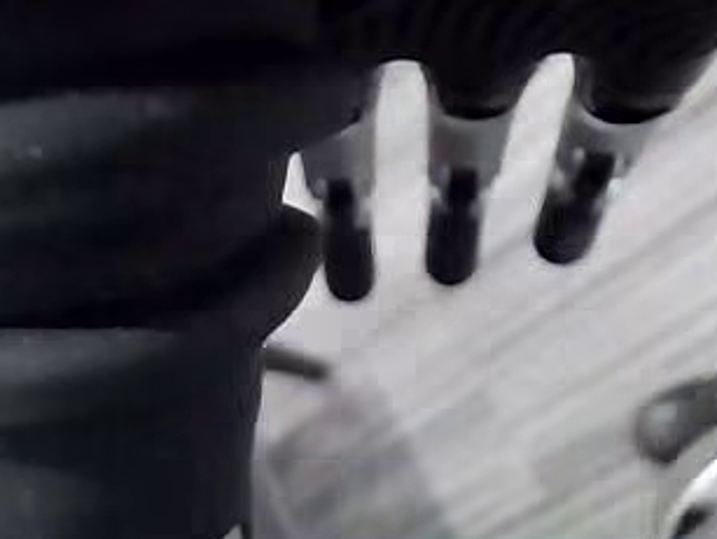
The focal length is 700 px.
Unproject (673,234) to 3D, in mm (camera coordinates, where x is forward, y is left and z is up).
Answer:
(581, -261, 28)

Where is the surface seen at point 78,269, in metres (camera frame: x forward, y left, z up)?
(0.057, 0.022, 0.000)

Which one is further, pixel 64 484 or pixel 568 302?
pixel 568 302

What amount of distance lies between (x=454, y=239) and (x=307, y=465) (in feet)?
1.908

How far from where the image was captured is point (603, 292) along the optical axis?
0.601m

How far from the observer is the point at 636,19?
3.52 inches

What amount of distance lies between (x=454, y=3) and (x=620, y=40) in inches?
0.94

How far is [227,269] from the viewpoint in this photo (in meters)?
0.066

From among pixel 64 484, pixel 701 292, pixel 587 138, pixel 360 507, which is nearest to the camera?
pixel 64 484

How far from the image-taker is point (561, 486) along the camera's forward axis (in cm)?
58.3

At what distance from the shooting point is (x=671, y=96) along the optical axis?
112mm

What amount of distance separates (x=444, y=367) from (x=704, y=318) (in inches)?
9.07

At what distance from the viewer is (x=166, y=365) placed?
0.064 m

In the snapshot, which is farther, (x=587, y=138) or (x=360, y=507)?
(x=360, y=507)

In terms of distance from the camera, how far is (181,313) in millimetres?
64

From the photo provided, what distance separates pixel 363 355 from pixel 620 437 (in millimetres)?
263

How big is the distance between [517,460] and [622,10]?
0.569 meters

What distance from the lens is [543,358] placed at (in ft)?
2.017

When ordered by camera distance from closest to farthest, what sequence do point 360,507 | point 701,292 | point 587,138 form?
point 587,138, point 701,292, point 360,507

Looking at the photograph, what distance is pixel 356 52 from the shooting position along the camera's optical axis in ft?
0.236

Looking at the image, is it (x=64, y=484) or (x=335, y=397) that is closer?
(x=64, y=484)

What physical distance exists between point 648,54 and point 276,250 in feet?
0.197

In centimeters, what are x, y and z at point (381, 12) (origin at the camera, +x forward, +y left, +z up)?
(7.4, -0.2, 2.5)
